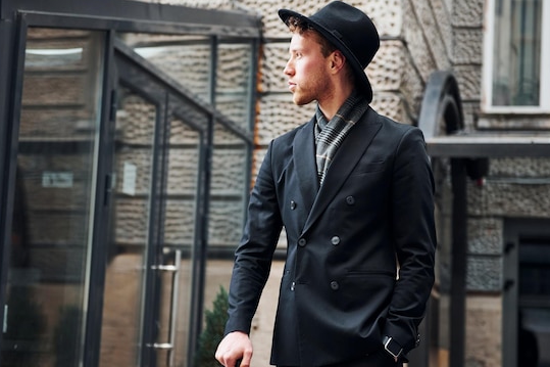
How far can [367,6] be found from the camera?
770cm

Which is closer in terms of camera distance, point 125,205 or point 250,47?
point 125,205

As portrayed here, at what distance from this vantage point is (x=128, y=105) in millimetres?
6331

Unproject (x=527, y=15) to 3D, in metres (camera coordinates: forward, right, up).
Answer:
(10.72, 2.53, 1.68)

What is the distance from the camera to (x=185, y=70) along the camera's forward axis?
7.22 meters

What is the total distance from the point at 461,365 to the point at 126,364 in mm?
3634

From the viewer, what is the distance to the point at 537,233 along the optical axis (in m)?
10.6

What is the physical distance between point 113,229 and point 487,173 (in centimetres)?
456

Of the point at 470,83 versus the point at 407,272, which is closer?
the point at 407,272

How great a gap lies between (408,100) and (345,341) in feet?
17.8

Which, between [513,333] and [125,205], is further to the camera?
[513,333]

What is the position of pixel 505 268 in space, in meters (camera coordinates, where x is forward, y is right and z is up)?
(10.68, 2.31, -0.85)

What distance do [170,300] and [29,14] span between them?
2398mm

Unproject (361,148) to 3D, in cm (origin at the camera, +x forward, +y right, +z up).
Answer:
(303, 25, 10)

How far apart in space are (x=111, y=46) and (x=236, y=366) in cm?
344

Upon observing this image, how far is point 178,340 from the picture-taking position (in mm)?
7228

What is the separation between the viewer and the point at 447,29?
1050cm

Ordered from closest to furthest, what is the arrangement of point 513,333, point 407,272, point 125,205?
1. point 407,272
2. point 125,205
3. point 513,333

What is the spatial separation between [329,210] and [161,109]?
396 cm

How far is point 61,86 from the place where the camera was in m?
5.67

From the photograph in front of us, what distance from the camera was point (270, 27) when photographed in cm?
800

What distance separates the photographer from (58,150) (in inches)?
224

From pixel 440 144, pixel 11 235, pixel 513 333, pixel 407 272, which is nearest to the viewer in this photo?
pixel 407 272
